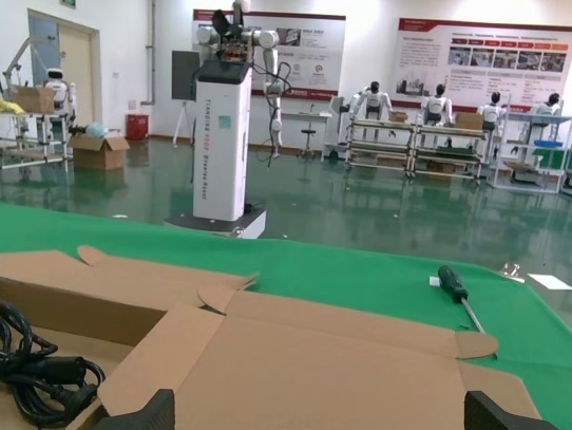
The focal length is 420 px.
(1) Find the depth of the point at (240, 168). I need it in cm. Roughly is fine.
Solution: 259 cm
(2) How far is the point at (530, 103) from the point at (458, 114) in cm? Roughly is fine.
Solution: 114 cm
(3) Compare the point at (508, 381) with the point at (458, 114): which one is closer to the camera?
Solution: The point at (508, 381)
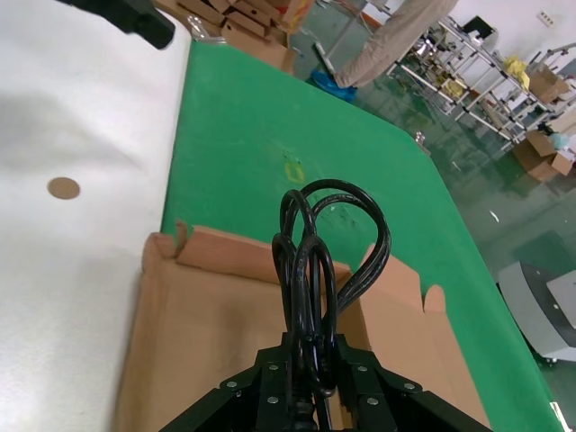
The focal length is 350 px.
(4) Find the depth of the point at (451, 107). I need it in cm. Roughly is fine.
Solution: 431 cm
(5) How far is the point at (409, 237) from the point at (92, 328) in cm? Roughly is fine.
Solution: 48 cm
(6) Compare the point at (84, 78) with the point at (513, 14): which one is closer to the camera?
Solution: The point at (84, 78)
